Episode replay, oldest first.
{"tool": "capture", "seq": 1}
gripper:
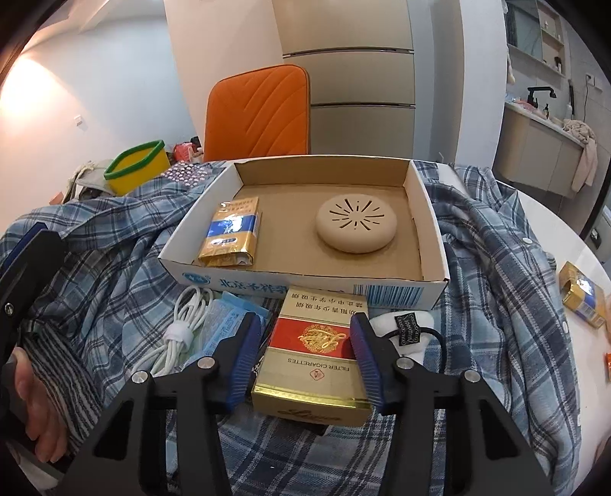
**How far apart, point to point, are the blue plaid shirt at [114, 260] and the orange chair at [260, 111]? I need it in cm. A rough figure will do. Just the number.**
40

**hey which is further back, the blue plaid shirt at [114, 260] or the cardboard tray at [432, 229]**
blue plaid shirt

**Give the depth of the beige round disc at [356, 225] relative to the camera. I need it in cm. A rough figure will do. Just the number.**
22

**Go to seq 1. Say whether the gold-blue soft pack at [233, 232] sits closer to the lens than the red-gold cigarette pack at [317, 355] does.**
no

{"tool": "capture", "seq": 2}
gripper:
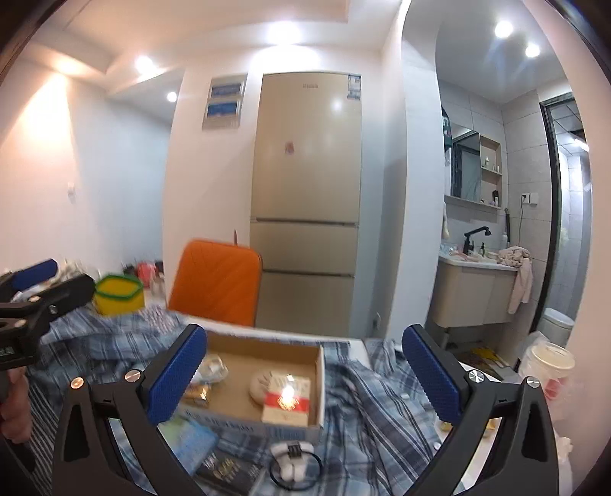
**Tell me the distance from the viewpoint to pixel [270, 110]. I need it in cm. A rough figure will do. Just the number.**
100

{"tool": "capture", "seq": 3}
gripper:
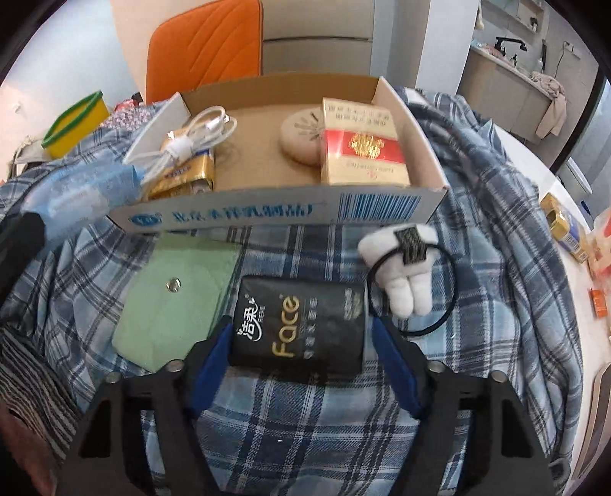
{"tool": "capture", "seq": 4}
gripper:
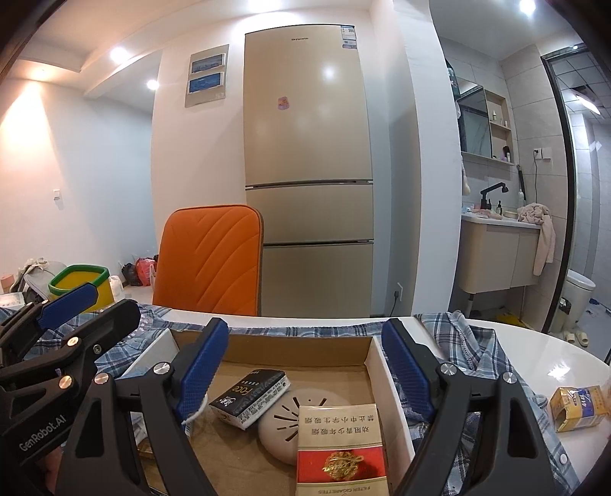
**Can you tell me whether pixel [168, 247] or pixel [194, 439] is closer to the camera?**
pixel [194, 439]

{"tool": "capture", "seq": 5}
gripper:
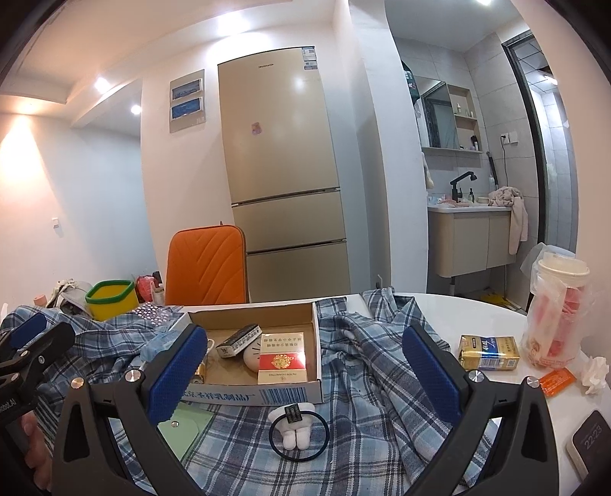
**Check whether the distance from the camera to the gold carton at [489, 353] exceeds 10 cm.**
yes

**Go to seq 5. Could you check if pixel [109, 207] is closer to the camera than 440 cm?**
yes

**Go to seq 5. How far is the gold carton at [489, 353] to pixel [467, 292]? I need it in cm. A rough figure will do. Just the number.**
194

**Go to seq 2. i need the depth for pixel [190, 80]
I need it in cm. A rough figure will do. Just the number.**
142

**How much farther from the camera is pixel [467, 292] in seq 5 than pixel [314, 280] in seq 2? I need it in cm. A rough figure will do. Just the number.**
57

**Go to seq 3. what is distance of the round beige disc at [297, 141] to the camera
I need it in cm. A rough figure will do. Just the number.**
17

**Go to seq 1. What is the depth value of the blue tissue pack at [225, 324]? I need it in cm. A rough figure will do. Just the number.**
14

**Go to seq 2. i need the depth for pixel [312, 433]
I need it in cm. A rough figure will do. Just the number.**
22

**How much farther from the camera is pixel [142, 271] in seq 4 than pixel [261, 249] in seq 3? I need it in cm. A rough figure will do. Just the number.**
213

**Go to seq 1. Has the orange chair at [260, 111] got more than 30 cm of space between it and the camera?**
yes

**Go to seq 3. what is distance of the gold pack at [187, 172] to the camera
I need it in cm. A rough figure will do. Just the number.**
16

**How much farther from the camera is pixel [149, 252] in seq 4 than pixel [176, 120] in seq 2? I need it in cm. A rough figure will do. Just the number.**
131

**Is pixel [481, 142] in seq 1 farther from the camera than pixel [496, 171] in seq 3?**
yes

